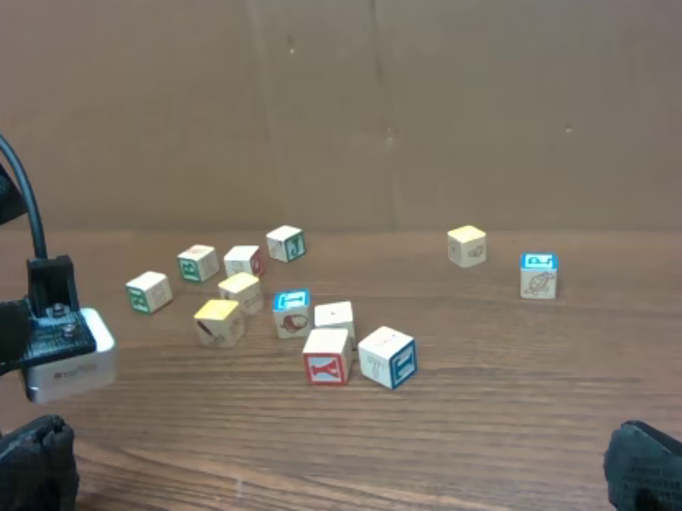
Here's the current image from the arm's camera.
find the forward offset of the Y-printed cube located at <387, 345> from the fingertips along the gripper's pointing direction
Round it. 25 cm
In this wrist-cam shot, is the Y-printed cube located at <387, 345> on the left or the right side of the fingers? right
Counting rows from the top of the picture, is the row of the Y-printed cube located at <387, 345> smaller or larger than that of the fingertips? smaller
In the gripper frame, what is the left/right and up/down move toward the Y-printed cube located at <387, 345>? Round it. right by 2 cm, down by 15 cm
